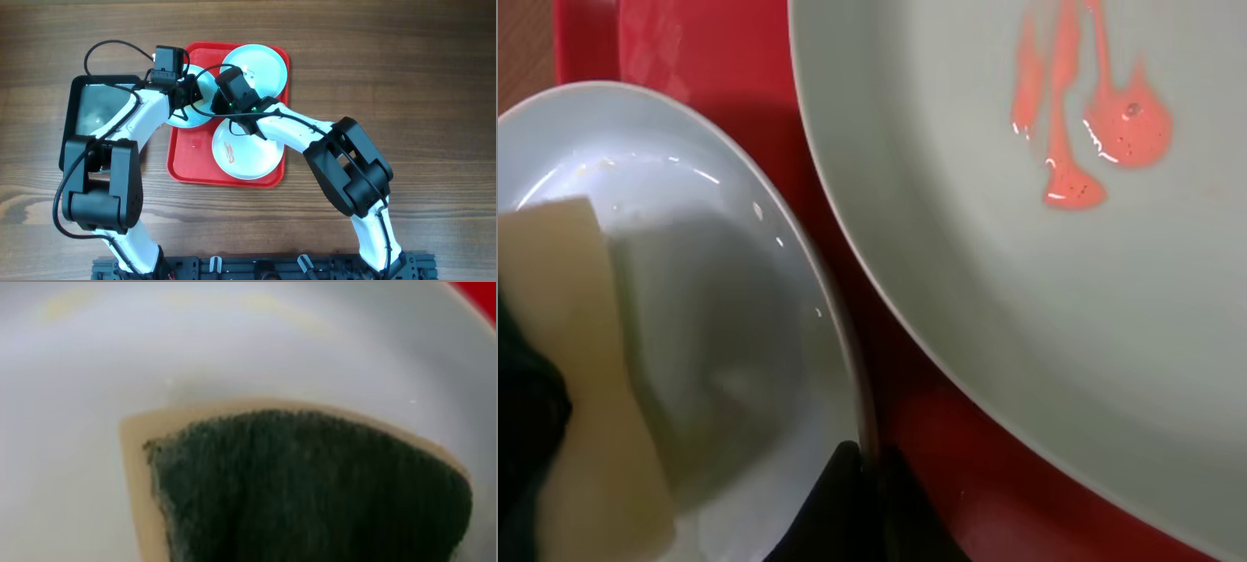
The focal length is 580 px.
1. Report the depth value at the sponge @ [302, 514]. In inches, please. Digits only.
4.0
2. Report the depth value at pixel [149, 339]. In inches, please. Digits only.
5.1
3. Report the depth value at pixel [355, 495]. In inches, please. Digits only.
4.1
